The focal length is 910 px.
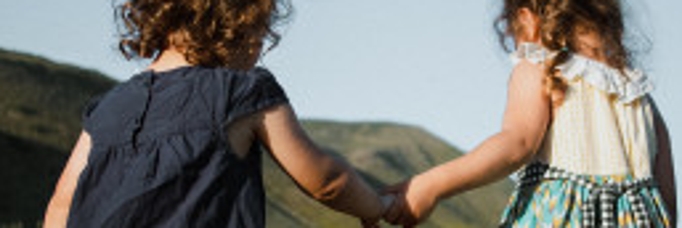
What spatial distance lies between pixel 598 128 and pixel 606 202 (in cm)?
26

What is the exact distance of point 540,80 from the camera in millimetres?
2888

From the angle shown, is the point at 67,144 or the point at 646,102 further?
the point at 67,144

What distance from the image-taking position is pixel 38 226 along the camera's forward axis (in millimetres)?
46184

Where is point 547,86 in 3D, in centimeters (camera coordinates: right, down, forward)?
(66, -9, 287)

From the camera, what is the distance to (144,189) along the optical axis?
2315 millimetres

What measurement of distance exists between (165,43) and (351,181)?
66 cm

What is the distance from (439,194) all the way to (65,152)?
60.0 meters

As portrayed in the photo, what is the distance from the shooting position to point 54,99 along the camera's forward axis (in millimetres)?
68440

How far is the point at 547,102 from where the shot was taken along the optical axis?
290 cm

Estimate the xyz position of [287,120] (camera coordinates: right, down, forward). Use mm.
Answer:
(-140, 18, 2443)

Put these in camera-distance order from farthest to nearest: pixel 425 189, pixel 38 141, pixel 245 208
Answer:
pixel 38 141 > pixel 425 189 > pixel 245 208

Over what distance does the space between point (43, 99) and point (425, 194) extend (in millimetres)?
68151

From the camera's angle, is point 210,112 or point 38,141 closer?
point 210,112

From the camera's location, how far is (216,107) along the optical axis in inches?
94.1

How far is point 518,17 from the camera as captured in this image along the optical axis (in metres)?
3.08

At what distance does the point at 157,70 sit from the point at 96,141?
0.85 feet

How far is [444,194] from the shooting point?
8.99ft

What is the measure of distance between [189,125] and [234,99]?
0.14 m

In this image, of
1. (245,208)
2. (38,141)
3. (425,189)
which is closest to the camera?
(245,208)

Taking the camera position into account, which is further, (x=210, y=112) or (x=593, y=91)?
(x=593, y=91)

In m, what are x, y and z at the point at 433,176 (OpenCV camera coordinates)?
(0.29, 0.19, 2.77)

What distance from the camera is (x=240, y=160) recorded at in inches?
94.8
